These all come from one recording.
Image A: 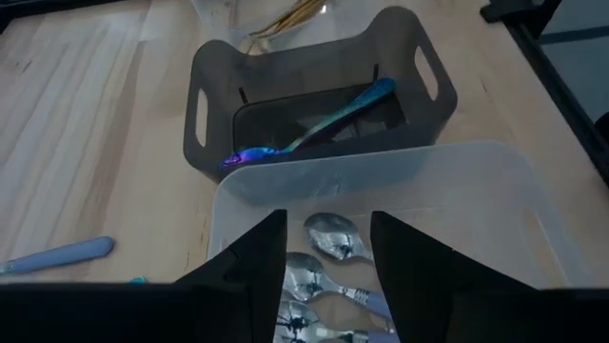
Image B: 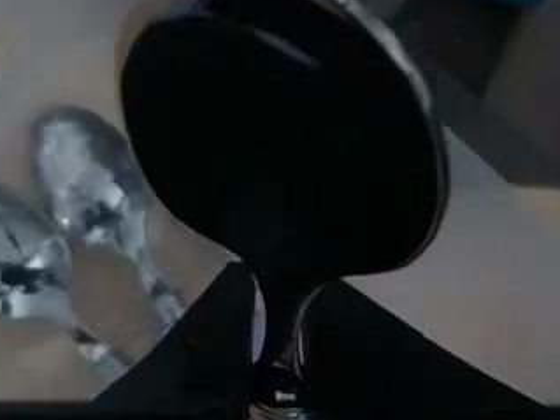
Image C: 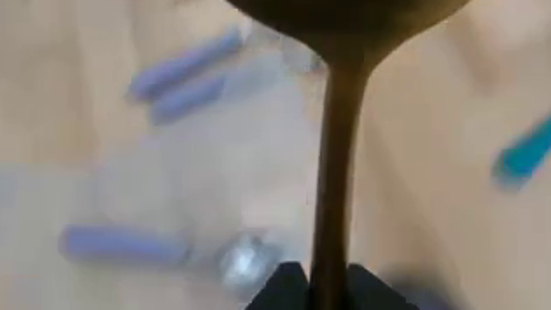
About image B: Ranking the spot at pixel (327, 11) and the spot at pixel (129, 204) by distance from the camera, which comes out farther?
the spot at pixel (129, 204)
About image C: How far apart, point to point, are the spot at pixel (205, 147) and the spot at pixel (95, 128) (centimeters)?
9.4 cm
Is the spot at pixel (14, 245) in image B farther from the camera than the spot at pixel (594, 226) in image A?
no
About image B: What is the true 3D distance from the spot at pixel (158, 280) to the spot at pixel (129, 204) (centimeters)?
2.9 cm
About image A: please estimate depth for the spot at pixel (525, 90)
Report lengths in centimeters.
30.9 cm
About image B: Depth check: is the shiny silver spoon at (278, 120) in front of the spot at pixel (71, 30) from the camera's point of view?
yes
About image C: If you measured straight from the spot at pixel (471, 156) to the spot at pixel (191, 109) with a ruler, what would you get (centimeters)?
18.9 cm
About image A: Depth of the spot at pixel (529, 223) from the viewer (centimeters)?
24.4 cm
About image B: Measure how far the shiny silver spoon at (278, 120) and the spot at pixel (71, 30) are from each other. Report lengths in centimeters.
12.9 cm
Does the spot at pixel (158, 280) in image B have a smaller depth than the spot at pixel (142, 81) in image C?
yes
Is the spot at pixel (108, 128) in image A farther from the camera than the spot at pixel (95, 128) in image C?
no
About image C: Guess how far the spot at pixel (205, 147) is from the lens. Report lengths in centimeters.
38.0 cm
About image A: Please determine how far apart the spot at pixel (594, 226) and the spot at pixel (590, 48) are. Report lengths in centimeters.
159.6 cm
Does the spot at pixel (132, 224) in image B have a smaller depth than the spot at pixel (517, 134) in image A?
yes
